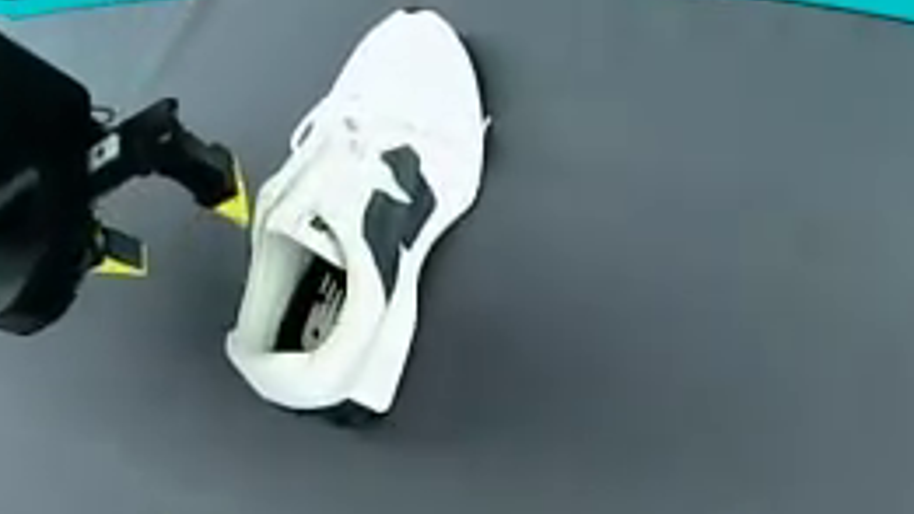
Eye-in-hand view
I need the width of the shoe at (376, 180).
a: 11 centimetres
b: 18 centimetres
a
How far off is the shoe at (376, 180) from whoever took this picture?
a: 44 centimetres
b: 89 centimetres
a
